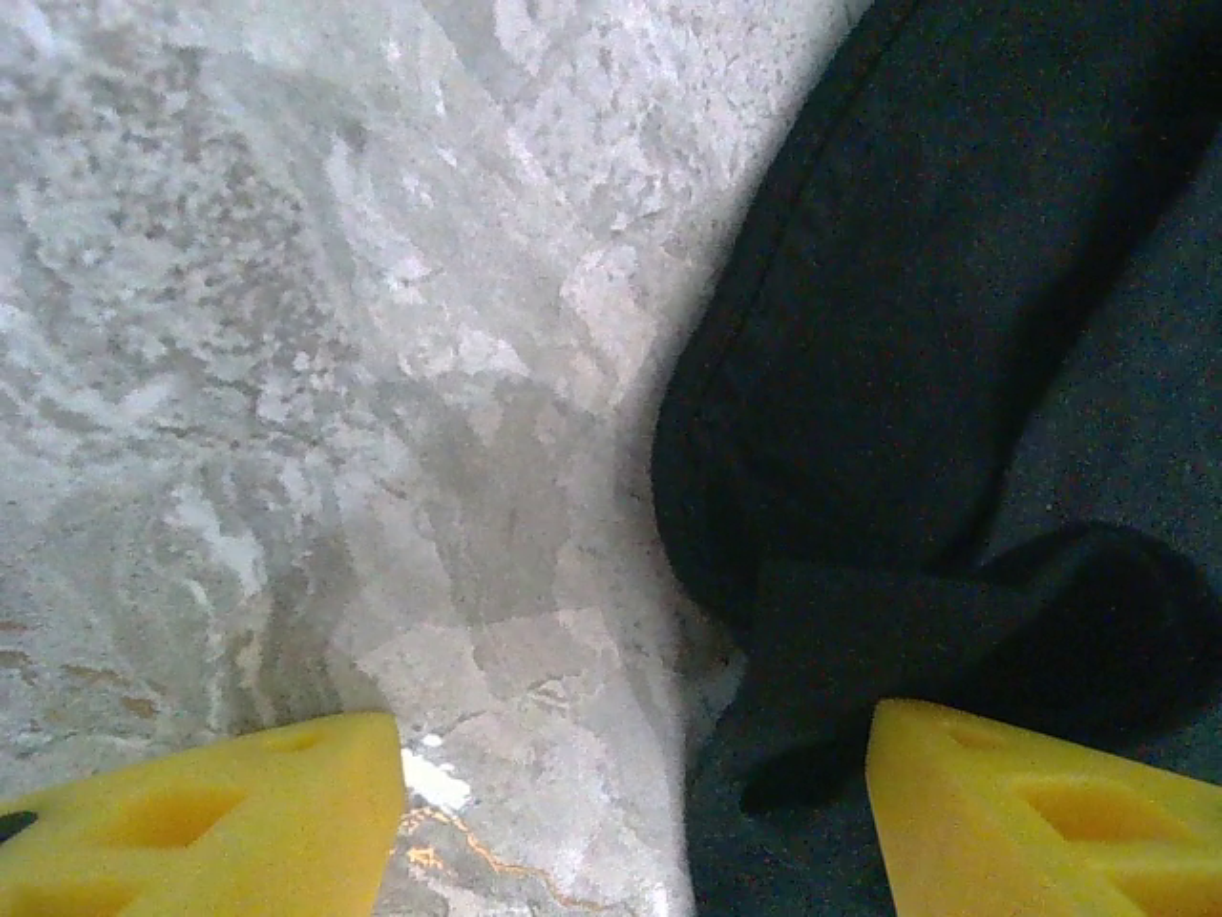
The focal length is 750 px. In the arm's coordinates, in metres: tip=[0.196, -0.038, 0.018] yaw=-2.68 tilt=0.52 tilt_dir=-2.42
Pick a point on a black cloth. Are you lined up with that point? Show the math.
Black cloth: pixel (940, 438)
Going straight down, the gripper lands at: (587, 688)
Offset right in the picture ≈ 0.060 m
Offset up in the picture ≈ 0.028 m
Picture right, in the arm's axes = (cos(yaw), sin(yaw)) = (cos(-2.68), sin(-2.68)) = (-0.895, -0.445)
Picture up, in the arm's axes = (-sin(yaw), cos(yaw)) = (0.445, -0.895)
Move = offset right * picture right + offset up * picture up = 0.060 * (-0.895, -0.445) + 0.028 * (0.445, -0.895) = (-0.041, -0.052) m
New position = tip + move = (0.196, -0.038) + (-0.041, -0.052) = (0.155, -0.090) m
Distance to move = sqrt((-0.041)^2 + (-0.052)^2) = 0.066 m
Lined up (within 0.02 m)? 0.066 >= 0.02, so no
